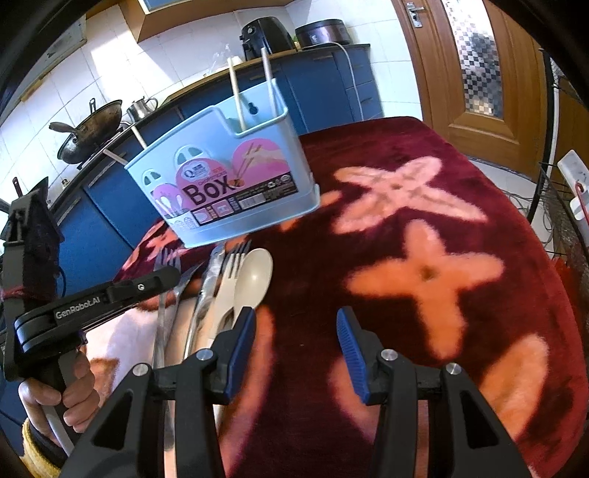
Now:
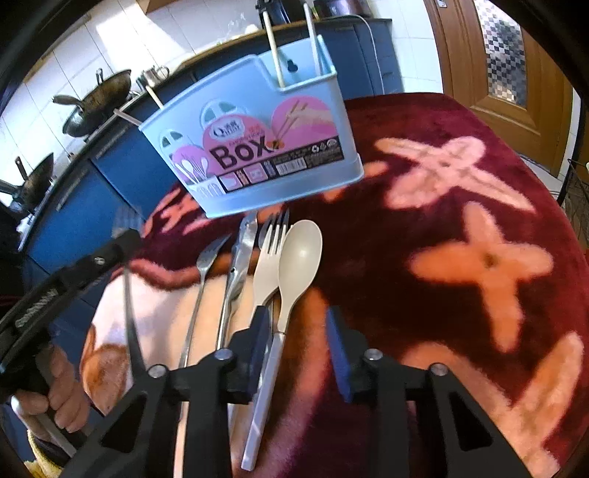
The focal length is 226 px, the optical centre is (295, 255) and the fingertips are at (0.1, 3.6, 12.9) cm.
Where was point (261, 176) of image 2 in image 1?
[228, 211]
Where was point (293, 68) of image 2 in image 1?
[254, 111]
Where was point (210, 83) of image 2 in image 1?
[180, 130]
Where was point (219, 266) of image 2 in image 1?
[191, 289]
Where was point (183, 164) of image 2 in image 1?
[162, 200]
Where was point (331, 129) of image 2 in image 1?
[283, 167]
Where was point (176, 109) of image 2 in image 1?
[153, 152]
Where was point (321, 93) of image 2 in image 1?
[273, 135]
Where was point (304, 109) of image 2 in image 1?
[258, 151]
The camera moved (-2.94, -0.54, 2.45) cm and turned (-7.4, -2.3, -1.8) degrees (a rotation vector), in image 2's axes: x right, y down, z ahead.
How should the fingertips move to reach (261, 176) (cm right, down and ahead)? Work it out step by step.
Same point in image 1: (228, 211)
Lens distortion: too large to triangulate
Depth ≈ 20.0 cm
Right of the camera ≈ -3.1 cm
Down from the camera ≈ -7.3 cm
From the fingertips = (right, down, depth) - fingertips = (-3.1, -7.3, 20.0) - (0.1, 3.6, 12.9) = (-3.2, -10.9, 7.1) cm
Between the fingers? no
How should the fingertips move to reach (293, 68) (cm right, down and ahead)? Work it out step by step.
Same point in image 1: (254, 111)
Lens distortion: too large to triangulate
Depth ≈ 15.9 cm
Right of the camera ≈ -0.1 cm
Down from the camera ≈ -17.6 cm
From the fingertips = (right, down, depth) - fingertips = (-0.1, -17.6, 15.9) - (0.1, 3.6, 12.9) = (-0.2, -21.2, 3.0) cm
Between the fingers? no
